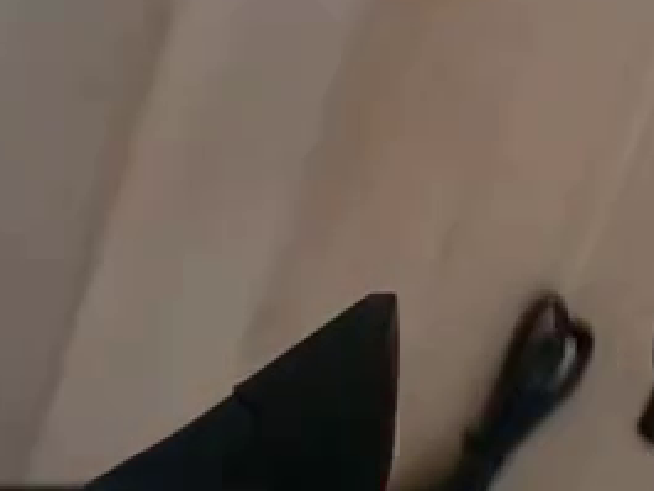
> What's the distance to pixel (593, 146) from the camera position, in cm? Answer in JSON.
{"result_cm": 24.1}
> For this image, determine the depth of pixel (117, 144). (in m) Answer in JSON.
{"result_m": 0.236}
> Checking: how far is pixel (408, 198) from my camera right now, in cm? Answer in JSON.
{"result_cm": 24.3}
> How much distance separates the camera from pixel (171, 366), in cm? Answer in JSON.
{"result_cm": 25.4}
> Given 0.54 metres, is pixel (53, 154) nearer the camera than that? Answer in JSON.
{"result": true}
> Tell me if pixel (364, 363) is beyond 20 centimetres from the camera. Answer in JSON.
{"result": false}
